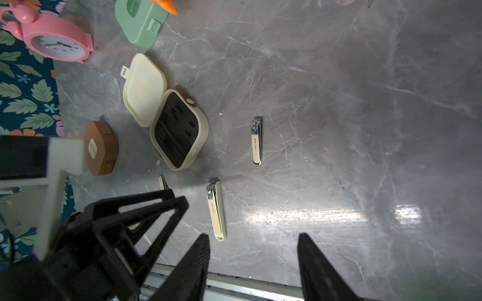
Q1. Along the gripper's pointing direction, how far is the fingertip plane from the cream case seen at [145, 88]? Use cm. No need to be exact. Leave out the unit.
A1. 28

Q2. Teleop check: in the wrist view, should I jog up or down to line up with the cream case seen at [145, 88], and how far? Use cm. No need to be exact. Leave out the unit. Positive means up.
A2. 4

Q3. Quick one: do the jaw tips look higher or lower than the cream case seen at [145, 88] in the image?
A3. lower

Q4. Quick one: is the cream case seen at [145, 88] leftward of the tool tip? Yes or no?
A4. yes

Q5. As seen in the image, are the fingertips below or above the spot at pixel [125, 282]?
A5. above

